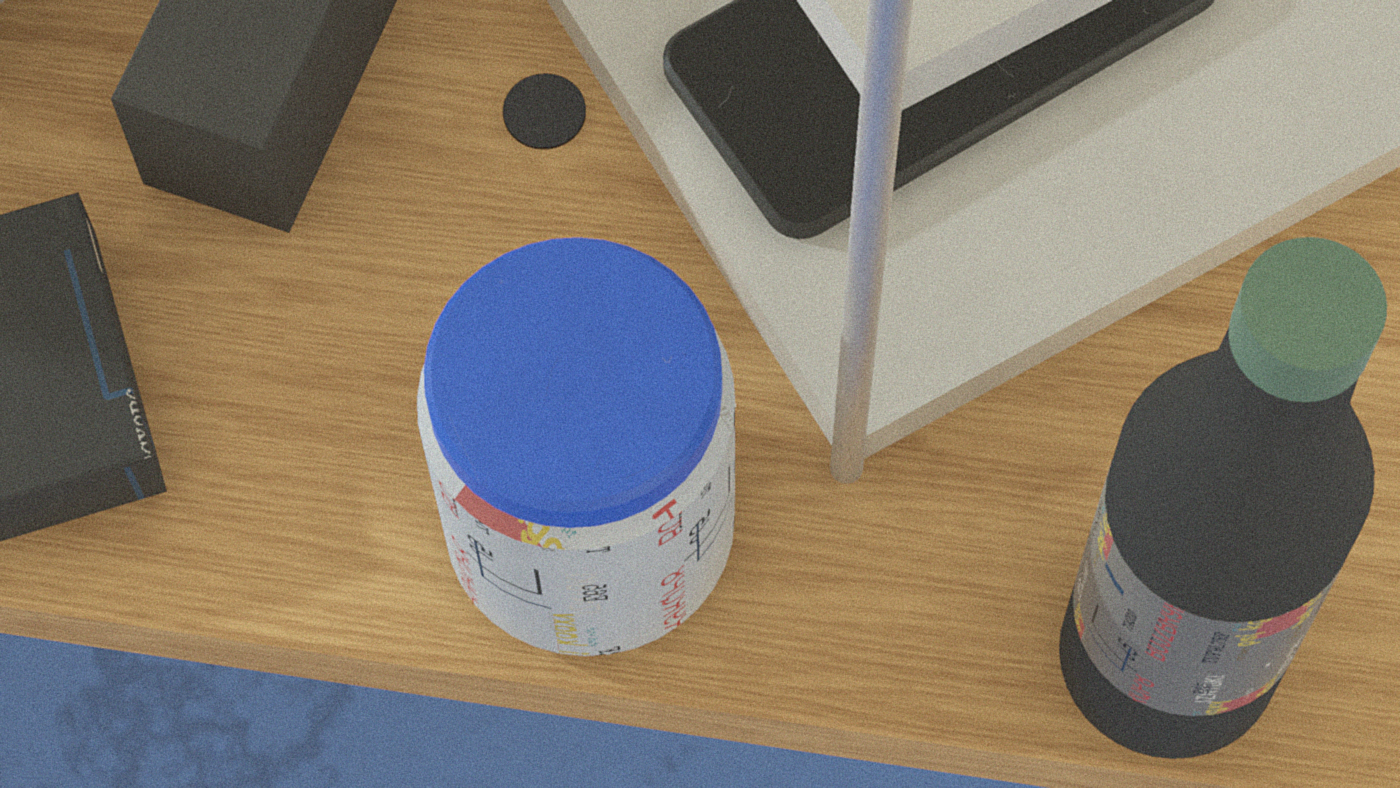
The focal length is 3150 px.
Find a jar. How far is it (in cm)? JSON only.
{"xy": [581, 445], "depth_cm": 76.6}
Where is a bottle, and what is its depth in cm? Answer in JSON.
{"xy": [1228, 511], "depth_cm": 70.3}
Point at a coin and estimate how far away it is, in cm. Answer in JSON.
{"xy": [544, 111], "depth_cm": 92.3}
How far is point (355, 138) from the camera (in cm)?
92.2
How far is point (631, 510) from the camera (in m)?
0.769
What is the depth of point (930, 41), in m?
0.677
